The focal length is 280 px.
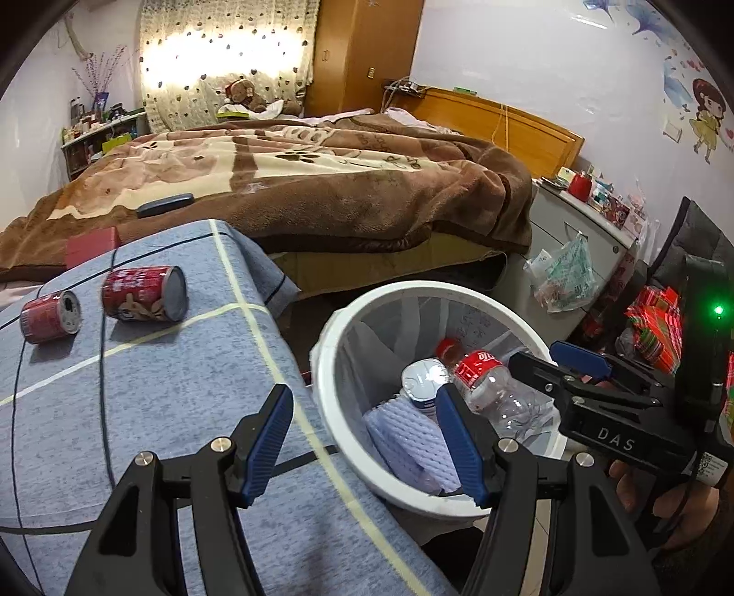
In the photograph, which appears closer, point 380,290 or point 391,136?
point 380,290

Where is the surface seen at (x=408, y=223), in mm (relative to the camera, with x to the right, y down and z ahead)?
(110, -227, 658)

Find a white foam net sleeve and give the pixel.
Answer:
[408, 440]

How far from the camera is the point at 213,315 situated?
9.19 inches

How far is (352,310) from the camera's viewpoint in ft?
0.846

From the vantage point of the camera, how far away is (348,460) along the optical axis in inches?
6.55

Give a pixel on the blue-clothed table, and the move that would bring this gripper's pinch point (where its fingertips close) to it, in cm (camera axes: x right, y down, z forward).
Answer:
(174, 413), offset (-13.8, 3.6, 3.4)

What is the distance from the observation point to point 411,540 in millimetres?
137

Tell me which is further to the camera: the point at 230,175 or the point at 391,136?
the point at 391,136

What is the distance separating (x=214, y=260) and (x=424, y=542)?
36.0 cm

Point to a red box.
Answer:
[91, 245]

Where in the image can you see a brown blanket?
(321, 193)

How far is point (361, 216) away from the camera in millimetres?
598

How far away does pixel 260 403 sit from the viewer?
18.5 centimetres

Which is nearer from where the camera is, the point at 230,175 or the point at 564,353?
the point at 564,353

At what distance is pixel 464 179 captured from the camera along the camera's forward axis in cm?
71.5

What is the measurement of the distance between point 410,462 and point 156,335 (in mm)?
271

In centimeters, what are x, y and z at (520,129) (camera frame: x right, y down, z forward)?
(76.1, -90.6, 98.7)

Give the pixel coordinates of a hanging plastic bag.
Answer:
(564,275)

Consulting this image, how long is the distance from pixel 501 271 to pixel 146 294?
112.5cm

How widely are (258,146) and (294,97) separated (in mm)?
1667

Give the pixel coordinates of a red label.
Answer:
(479, 367)

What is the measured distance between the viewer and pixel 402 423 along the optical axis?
26.5 cm
